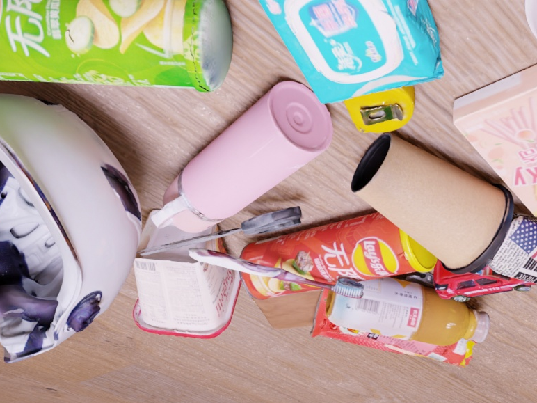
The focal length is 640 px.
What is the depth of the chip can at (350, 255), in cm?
68.7
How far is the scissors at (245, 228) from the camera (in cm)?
64.9
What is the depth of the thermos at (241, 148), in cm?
57.0
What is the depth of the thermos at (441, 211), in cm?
57.5
